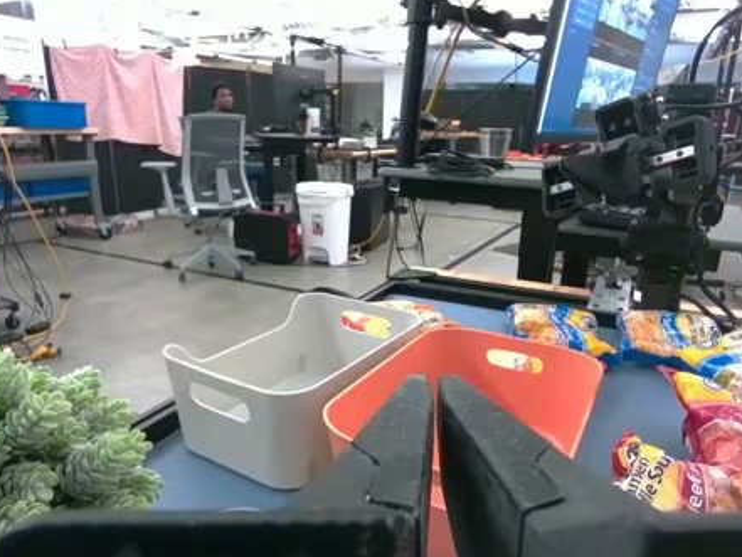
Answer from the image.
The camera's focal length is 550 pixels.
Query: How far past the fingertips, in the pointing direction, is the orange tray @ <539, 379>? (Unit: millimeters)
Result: 303 mm.
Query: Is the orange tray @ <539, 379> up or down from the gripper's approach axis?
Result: Down.
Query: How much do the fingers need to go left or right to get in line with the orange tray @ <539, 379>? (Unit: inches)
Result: 4.5 in to the right.
